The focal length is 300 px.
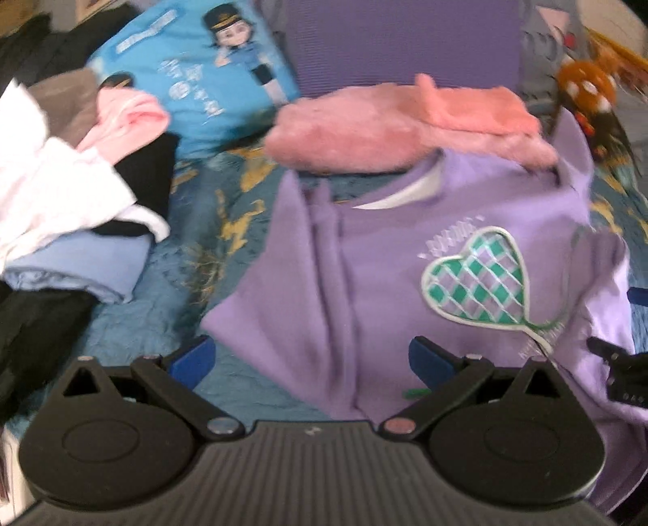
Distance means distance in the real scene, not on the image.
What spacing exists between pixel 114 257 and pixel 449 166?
1.414ft

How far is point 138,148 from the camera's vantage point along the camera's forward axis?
1.244 ft

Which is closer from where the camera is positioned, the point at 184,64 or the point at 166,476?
the point at 166,476

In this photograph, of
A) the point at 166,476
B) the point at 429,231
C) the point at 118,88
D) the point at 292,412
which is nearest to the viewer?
the point at 166,476

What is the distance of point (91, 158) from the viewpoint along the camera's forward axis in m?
0.315

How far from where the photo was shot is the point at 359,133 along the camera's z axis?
0.356m

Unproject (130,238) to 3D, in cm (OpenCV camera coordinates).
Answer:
(-23.8, -3.1, 34.1)

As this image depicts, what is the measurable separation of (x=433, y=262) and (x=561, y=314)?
155 millimetres

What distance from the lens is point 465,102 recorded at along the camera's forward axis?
1.205 feet

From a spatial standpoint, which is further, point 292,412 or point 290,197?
point 290,197

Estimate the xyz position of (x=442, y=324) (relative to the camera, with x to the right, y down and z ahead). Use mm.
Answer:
(119, 56, 247)

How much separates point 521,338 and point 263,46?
620 mm

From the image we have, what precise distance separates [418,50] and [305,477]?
648 mm

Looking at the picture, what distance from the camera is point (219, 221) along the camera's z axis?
450mm

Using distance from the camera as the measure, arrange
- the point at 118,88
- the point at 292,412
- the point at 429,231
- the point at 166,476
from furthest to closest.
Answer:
the point at 118,88, the point at 429,231, the point at 292,412, the point at 166,476

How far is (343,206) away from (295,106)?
191mm

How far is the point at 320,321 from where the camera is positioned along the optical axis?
24.4 centimetres

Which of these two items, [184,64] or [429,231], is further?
[184,64]

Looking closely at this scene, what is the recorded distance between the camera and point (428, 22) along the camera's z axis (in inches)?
15.94

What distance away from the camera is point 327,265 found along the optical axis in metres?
0.280

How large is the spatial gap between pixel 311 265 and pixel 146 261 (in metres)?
0.246

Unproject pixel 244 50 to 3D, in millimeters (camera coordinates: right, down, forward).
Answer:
(-125, -399, 445)

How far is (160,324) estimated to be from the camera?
32.7 cm
